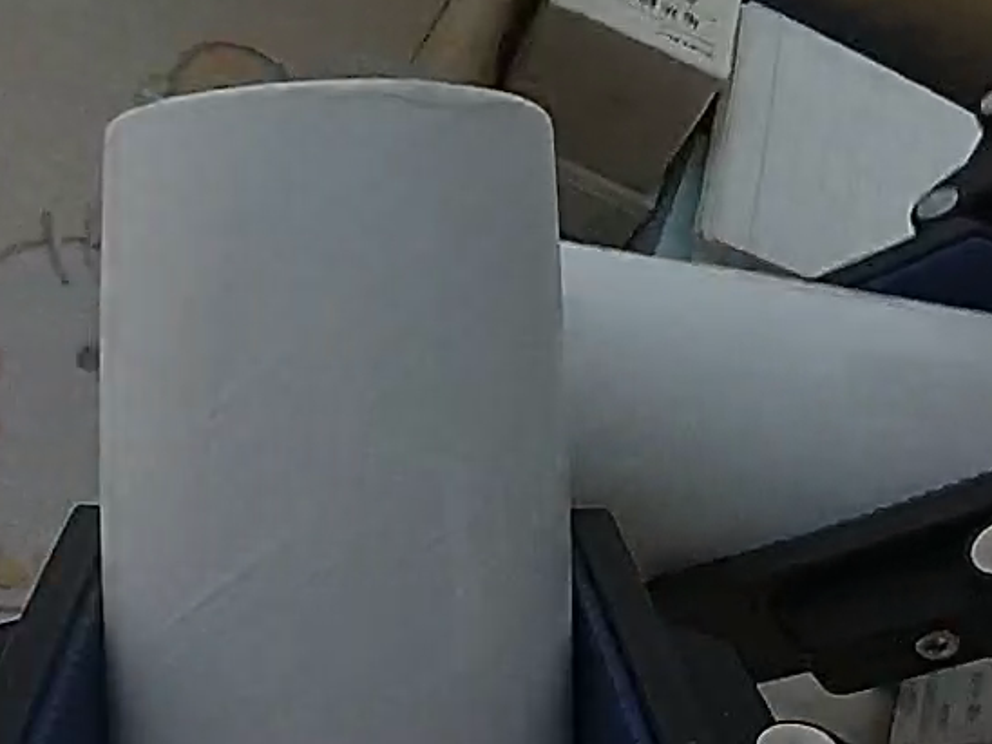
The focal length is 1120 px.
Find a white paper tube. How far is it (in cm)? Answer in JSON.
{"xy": [335, 540], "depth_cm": 9.2}
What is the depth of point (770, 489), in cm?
13.2
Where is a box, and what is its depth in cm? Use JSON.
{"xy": [627, 42], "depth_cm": 24.3}
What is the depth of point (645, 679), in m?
0.089
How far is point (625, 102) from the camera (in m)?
0.256
